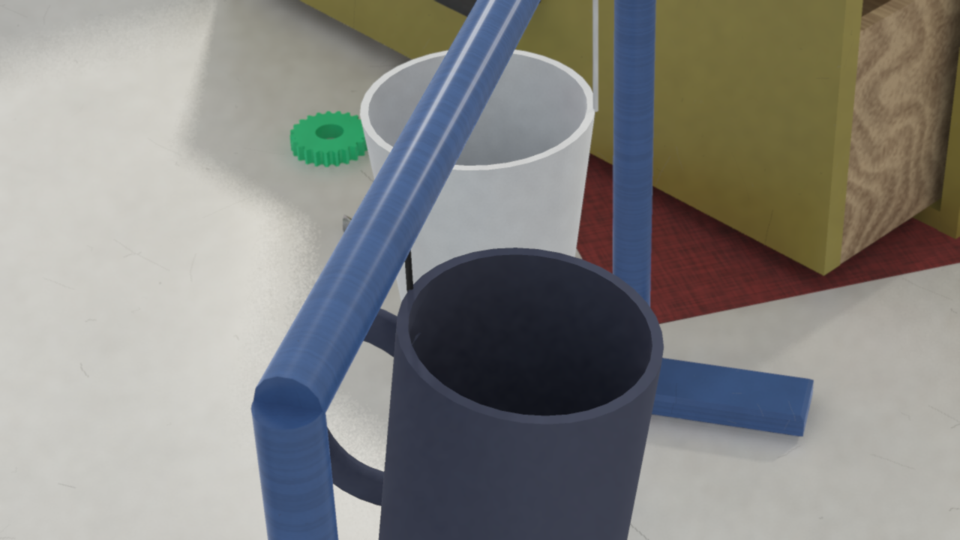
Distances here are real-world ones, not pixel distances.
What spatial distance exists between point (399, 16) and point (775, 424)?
0.37 meters

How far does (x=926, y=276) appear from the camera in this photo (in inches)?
38.77

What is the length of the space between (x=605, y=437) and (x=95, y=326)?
508mm

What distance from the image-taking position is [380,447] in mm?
896

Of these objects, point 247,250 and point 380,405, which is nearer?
point 380,405

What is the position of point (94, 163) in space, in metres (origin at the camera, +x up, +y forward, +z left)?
(0.057, 1.092, 0.206)

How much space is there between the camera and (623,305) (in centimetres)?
54.9

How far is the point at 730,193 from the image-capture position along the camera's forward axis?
99.0cm

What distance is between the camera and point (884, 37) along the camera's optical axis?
0.92 metres

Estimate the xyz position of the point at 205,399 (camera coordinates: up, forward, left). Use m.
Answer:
(-0.059, 0.927, 0.125)

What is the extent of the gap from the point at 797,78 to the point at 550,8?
16.1 centimetres

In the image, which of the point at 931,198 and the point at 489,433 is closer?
the point at 489,433

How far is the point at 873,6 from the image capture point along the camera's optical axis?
1.16 meters

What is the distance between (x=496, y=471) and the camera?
0.52 m

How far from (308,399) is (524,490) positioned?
87 mm

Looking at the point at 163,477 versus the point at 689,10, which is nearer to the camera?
the point at 163,477

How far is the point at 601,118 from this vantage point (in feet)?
3.41

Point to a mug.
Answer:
[518,363]
